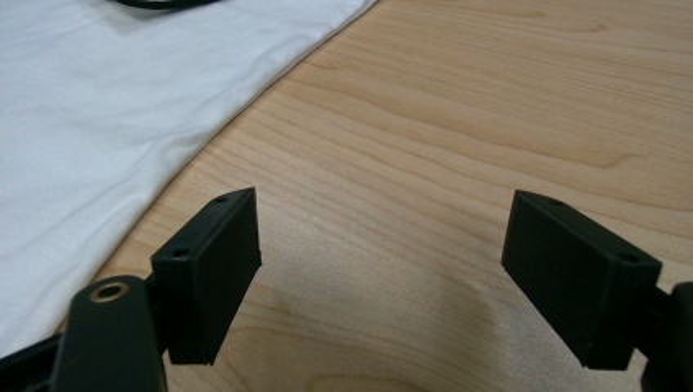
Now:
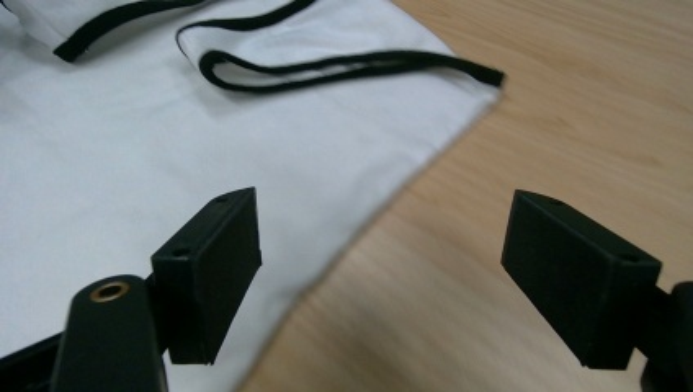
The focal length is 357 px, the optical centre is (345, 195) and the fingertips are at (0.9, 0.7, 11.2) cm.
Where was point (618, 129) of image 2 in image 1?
out of view
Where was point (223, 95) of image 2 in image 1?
[131, 16]
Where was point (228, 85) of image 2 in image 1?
[141, 4]
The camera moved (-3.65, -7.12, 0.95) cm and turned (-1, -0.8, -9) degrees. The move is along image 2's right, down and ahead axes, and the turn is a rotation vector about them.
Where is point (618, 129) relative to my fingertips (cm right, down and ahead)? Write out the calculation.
In image 1: out of view, so can't triangulate
Depth ≈ 20.3 cm
Right of the camera ≈ 15.7 cm
Down from the camera ≈ -3.8 cm
From the fingertips = (right, down, depth) - fingertips = (15.7, -3.8, 20.3) - (0.9, 0.7, 11.2) = (14.8, -4.5, 9.1) cm
Would the fingertips close on that exact spot? no
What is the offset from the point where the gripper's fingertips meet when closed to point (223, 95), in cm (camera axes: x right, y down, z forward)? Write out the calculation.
In image 1: (131, 16)
Lens distortion: small
Corrected for the turn = (131, 16) rotated by (1, 0.8, 9) degrees = (167, -22)
Disparity in y = -22 - 95 = -117 px
Pixels from centre = -22 - 195 = -217 px
Depth = (focal length · move down - pixels from centre · move ahead) / disparity = (357 · (-7.12) - (-217) · 0.95) / (-117) = (-2541.84 - (-206.15)) / (-117) = -2335.69 / (-117) = 20.0 cm
Right of the camera = (x - centre x) · depth / focal length = (223 - 345) · 20.0 / 357 = -6.8 cm
Down from the camera = (y - centre y) · depth / focal length = (95 - 195) · 20.0 / 357 = -5.6 cm
From the fingertips = (right, down, depth) - fingertips = (-6.8, -5.6, 20.0) - (0.9, 0.7, 11.2) = (-7.7, -6.3, 8.8) cm
Would the fingertips close on that exact spot? no
